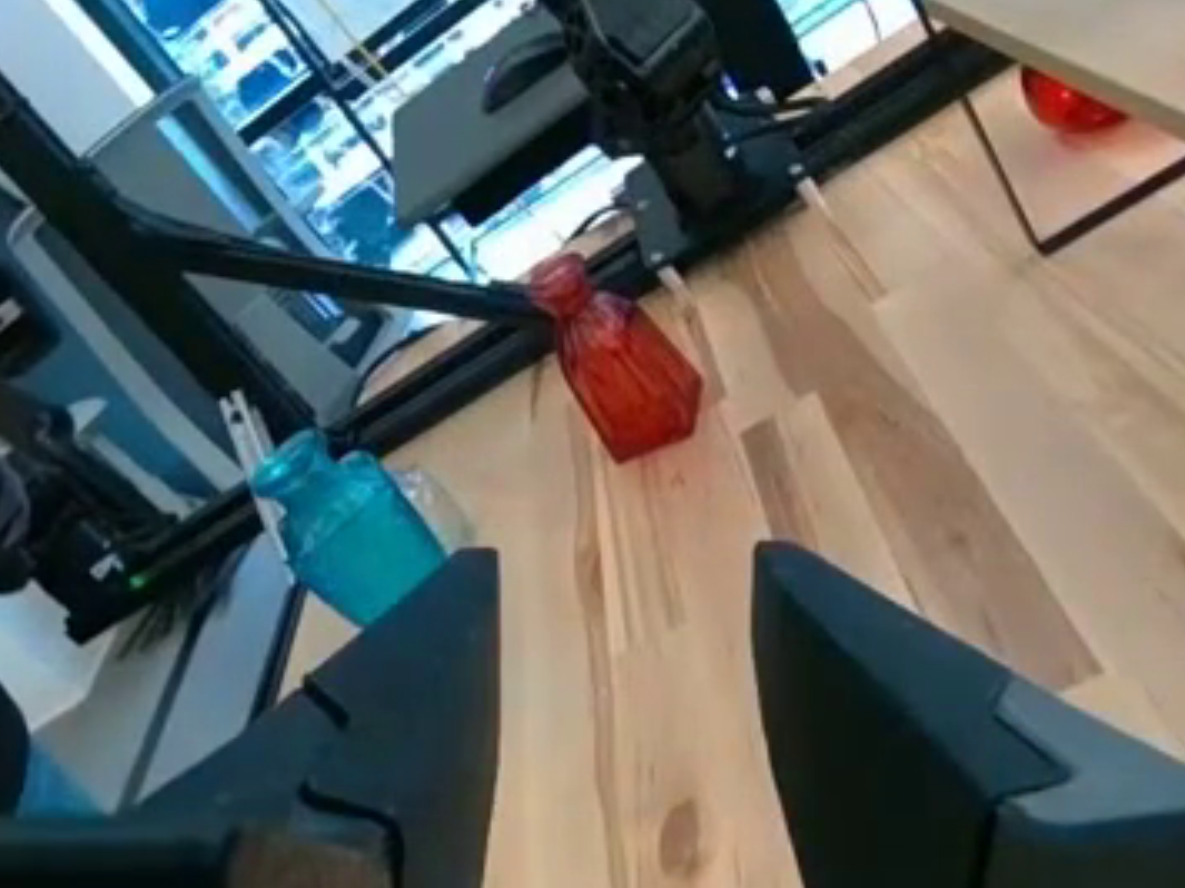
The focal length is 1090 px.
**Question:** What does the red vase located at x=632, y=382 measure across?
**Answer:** 2.1 inches

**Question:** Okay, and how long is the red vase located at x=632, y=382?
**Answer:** 4.7 inches

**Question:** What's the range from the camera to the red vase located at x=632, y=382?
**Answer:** 23.2 inches

